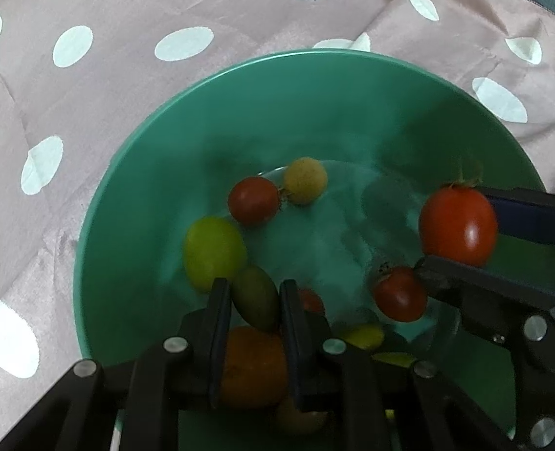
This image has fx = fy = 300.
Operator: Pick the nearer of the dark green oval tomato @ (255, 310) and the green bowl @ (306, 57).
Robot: The dark green oval tomato.
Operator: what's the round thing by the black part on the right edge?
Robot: It's a red tomato.
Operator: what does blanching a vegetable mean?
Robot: boiling it briefly, then chilling it
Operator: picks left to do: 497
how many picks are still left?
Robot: There are 497 picks left.
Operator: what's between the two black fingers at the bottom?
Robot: a small dark green oval fruit
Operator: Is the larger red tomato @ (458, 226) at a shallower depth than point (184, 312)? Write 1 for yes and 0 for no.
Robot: 1
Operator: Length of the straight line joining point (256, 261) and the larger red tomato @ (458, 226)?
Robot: 0.117 meters.
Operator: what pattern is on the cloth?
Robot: white polka dots
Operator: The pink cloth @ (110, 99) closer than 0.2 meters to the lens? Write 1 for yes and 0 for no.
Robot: 0
